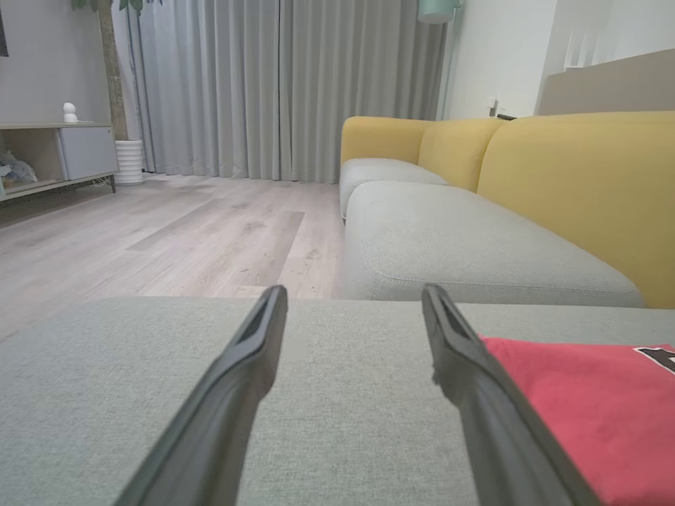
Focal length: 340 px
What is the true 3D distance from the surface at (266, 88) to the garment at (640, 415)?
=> About 3.71 metres apart.
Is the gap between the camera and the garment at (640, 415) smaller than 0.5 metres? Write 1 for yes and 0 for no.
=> 1
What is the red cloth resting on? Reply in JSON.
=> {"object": "red cloth", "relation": "on", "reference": "grey seat cushion"}
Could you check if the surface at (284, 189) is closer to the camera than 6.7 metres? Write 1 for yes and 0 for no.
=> 1
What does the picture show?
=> A living room seen from a gripper's camera, with a yellow and grey sofa, a pale wooden floor and grey curtains.
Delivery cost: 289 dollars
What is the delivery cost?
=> The delivery cost is 289 dollars.
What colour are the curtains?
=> Grey
